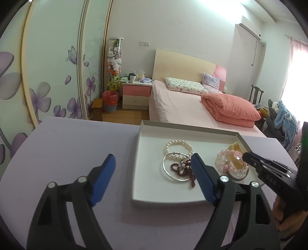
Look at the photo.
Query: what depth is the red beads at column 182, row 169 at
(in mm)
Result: Its depth is about 222 millimetres.
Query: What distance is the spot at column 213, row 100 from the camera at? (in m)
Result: The spot at column 213, row 100 sits about 1.205 metres away.
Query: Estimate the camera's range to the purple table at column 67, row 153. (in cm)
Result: Somewhere near 20.9 centimetres.
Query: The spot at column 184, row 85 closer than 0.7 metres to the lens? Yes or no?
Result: no
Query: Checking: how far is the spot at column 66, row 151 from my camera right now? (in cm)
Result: That's 21.3 centimetres.
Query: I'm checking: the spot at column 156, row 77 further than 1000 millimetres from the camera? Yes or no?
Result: yes
